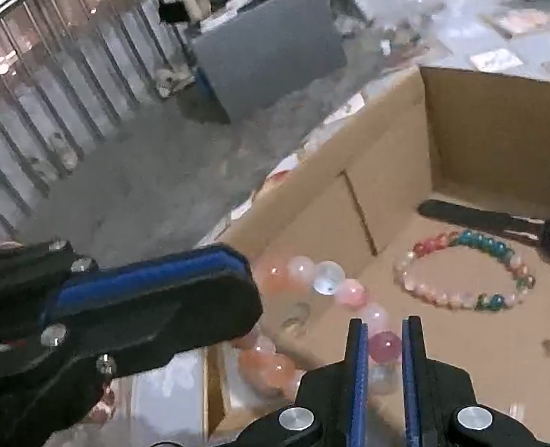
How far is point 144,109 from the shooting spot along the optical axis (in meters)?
2.46

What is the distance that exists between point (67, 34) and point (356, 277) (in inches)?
96.49

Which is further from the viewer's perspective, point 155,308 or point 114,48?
point 114,48

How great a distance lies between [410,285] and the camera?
30.9 cm

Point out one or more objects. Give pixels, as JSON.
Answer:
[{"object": "bracelet", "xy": [465, 269]}]

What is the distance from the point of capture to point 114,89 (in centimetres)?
238.6

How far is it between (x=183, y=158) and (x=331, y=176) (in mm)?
1547

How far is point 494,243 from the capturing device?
29.1cm

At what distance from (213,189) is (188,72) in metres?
1.25

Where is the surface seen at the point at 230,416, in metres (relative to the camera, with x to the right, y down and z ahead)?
(-0.039, 0.142, 0.306)

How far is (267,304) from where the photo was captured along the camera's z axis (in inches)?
6.02

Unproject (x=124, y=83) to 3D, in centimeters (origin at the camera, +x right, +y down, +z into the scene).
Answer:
(-92.9, -80.4, 241.3)

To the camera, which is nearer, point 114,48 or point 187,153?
point 187,153

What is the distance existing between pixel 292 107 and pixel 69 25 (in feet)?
4.90

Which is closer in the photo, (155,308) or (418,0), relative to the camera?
(155,308)

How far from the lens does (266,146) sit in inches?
60.46

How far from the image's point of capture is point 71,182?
2215mm

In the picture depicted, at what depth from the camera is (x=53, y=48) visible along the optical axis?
82.58 inches
